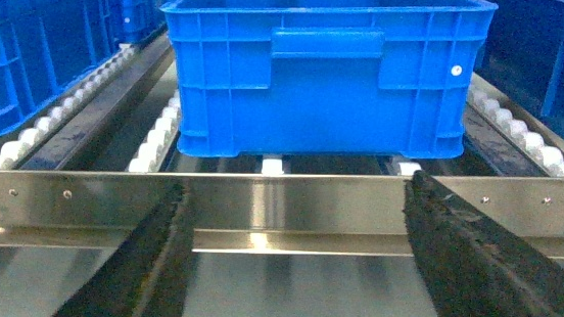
Say whether the crate is left of the gripper. Nope.
Going 70 cm along the direction the fingers point: short of the crate still? Nope.
